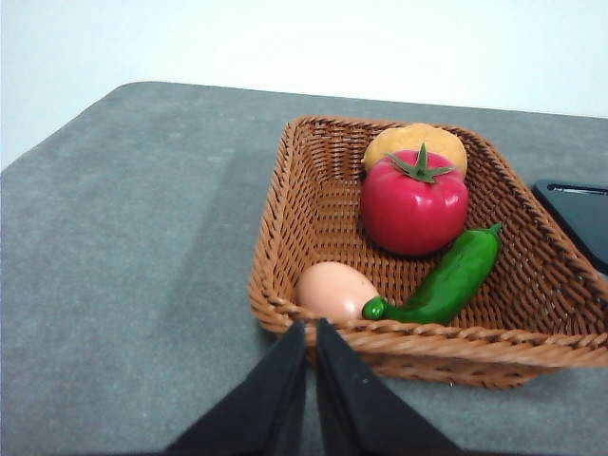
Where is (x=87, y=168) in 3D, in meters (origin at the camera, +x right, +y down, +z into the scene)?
(-0.225, -0.061, 0.437)

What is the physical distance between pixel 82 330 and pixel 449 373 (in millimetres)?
218

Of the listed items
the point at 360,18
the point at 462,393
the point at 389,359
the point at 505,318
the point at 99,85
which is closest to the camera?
the point at 389,359

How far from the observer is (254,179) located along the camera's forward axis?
0.448m

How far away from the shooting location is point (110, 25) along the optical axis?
654mm

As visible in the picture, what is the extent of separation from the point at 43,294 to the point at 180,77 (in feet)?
1.676

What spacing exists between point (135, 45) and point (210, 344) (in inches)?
22.93

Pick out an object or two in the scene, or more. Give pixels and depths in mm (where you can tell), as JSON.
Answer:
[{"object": "glossy red tomato", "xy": [415, 203], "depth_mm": 298}, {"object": "green pepper", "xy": [446, 279], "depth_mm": 278}, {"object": "brown wicker basket", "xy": [286, 229], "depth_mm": 282}, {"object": "egg", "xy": [334, 292], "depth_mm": 242}, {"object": "orange fruit", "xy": [415, 144]}]

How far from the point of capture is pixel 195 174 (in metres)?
0.449

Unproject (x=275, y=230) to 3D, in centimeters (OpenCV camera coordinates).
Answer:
(-2.1, 0.1, 26.4)

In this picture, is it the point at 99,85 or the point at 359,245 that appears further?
the point at 99,85

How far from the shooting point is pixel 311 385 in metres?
0.248

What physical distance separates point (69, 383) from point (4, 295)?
0.311 feet

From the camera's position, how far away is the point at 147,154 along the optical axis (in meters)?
0.477

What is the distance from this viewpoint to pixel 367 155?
0.401 metres

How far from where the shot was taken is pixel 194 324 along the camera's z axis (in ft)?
0.901

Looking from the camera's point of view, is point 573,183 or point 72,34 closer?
point 573,183

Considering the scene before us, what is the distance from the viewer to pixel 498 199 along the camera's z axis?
1.163 feet
